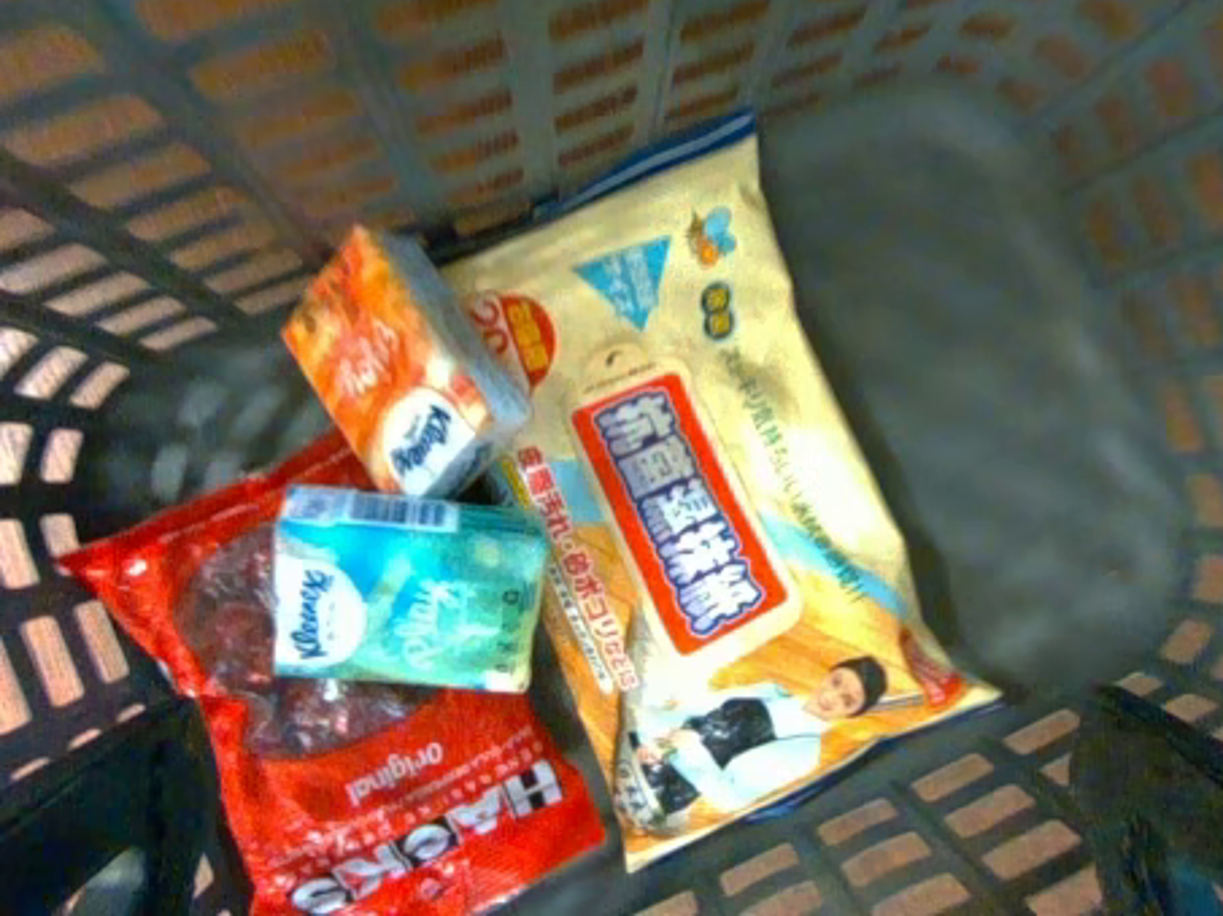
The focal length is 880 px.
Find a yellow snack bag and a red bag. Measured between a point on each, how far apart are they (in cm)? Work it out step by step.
Yellow snack bag: pixel (751, 660), depth ≈ 27.5 cm
Red bag: pixel (406, 795), depth ≈ 27.4 cm
Offset in the image plane ≈ 11.6 cm
Depth offset = 27.5 - 27.4 = 0.1 cm
Straight-line distance = sqrt(offset in the image plane^2 + depth offset^2) = sqrt(11.6^2 + 0.1^2) = 11.6 cm
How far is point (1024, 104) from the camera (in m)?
0.319
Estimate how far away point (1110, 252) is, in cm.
31.4
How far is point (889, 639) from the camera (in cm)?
28.0
